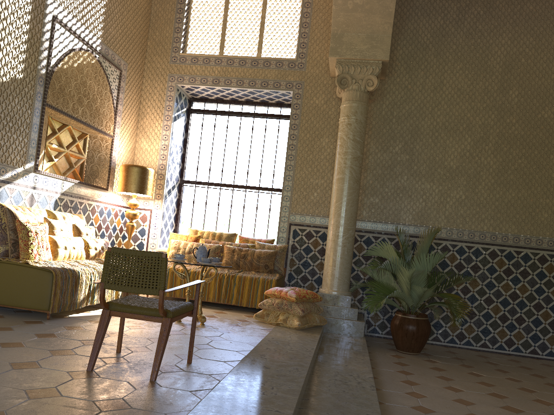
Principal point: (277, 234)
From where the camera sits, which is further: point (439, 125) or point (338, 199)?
point (439, 125)

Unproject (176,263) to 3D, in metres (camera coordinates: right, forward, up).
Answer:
(-1.61, 7.69, -0.48)

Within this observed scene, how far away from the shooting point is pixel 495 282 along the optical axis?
10.2 metres

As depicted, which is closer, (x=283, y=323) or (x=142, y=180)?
(x=283, y=323)

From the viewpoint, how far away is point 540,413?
609 cm

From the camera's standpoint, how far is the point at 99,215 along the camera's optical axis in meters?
10.2

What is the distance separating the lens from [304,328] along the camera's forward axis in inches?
331

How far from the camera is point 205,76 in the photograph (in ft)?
37.1

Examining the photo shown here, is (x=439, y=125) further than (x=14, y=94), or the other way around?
(x=439, y=125)

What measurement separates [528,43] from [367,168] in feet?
14.1

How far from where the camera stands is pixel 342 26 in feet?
31.8

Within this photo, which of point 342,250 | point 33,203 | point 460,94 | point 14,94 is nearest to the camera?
point 14,94

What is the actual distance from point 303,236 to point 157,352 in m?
6.57

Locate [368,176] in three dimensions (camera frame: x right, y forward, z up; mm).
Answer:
(2042, 10669, 1277)

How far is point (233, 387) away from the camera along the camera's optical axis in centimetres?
458

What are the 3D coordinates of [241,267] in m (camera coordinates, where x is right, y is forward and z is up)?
(-0.75, 10.21, -0.71)

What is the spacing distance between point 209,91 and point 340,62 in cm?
350

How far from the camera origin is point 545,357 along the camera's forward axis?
9.98 meters

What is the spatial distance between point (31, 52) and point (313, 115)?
5765 millimetres

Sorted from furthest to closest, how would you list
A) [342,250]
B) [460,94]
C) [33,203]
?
[460,94], [342,250], [33,203]

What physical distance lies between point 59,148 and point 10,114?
1.70 metres

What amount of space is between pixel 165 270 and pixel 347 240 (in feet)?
19.0

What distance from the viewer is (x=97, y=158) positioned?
10151 millimetres
